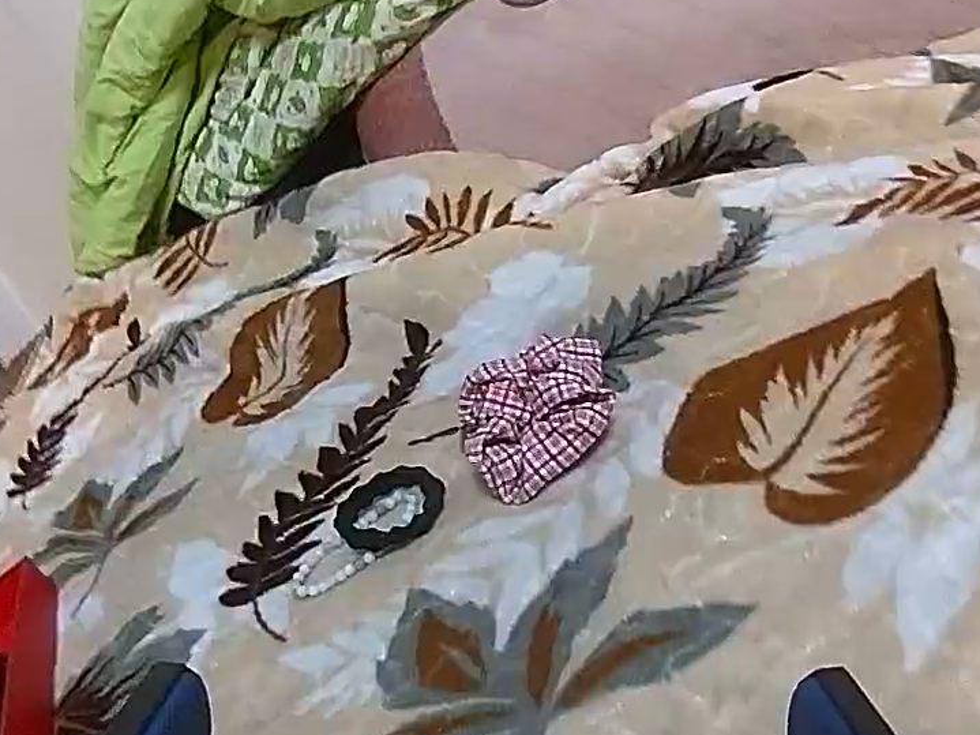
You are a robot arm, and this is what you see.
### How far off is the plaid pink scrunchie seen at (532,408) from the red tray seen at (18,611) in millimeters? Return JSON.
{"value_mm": 336}

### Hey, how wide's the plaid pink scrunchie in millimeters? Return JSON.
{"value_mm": 74}

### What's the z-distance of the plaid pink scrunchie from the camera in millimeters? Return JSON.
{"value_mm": 391}

